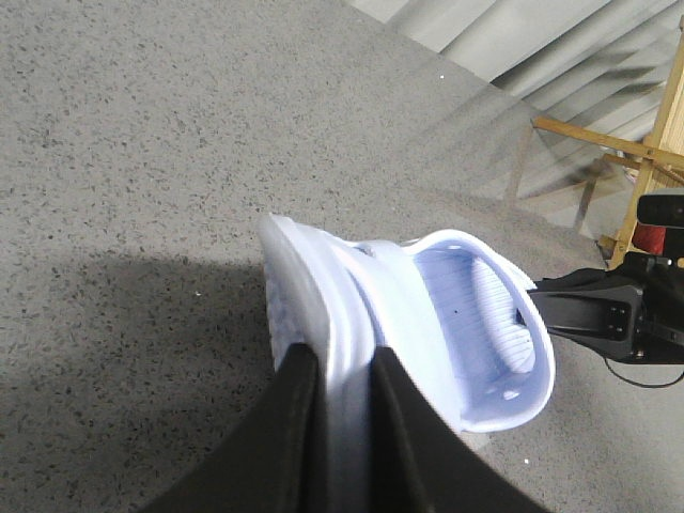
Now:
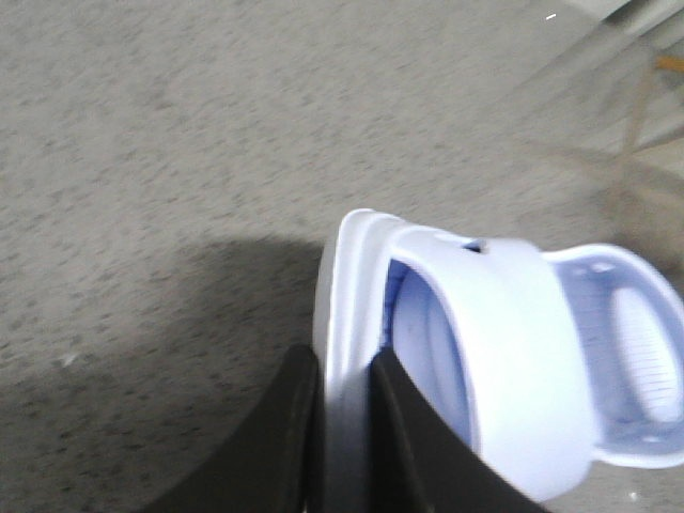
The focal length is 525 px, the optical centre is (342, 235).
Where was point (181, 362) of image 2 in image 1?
[49, 397]
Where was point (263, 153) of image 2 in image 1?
[153, 192]
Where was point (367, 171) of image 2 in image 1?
[258, 212]
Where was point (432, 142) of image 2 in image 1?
[324, 187]
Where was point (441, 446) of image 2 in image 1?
on the gripper
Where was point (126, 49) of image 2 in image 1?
[15, 87]
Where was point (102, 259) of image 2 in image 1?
out of view
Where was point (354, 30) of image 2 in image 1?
[254, 79]
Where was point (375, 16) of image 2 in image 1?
[276, 68]
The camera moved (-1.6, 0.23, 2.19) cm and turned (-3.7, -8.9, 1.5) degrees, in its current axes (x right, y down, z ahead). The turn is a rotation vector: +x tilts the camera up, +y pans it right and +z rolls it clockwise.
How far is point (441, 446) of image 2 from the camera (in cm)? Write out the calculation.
Same point in image 1: it moves with the camera, so can't triangulate
Depth ≈ 7.7 cm
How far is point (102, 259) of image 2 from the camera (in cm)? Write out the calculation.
Same point in image 1: out of view, so can't triangulate
Depth ≈ 19.6 cm
